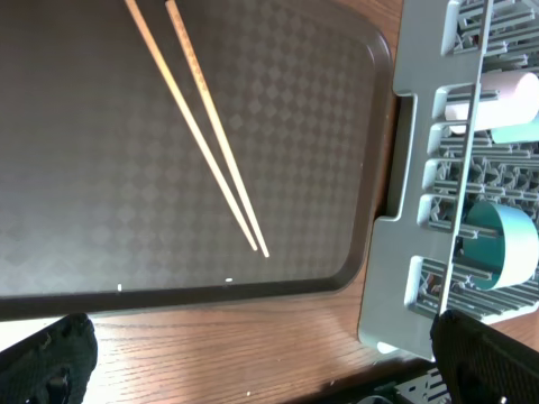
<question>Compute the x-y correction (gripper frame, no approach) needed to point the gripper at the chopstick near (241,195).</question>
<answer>Left 1.8 cm, down 7.4 cm</answer>
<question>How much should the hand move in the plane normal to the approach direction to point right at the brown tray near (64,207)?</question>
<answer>Left 14.3 cm, down 4.8 cm</answer>
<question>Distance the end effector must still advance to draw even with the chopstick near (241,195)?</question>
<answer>24.3 cm</answer>
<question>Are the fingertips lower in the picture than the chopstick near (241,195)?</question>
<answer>Yes</answer>
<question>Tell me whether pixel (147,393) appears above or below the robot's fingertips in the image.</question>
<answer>Below</answer>
